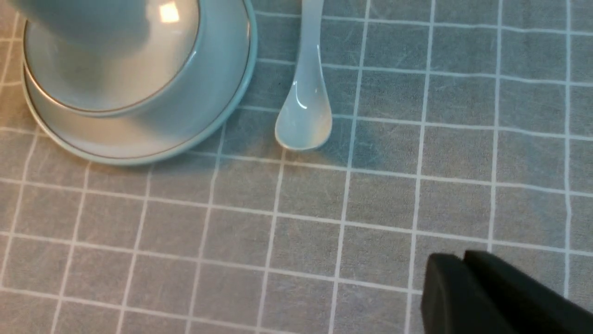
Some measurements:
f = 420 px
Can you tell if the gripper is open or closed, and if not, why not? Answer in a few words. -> Unclear, only partly visible
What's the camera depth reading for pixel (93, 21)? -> 246 mm.
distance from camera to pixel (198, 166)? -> 309 mm.
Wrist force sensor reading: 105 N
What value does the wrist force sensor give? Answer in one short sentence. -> The wrist force sensor reads 105 N.
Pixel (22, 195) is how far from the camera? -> 317 mm.
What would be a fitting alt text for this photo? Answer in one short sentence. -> Pale glossy tableware rests on a grey cloth with a white grid pattern.
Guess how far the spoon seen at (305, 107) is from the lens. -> 296 mm.
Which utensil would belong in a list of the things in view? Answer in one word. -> Spoon
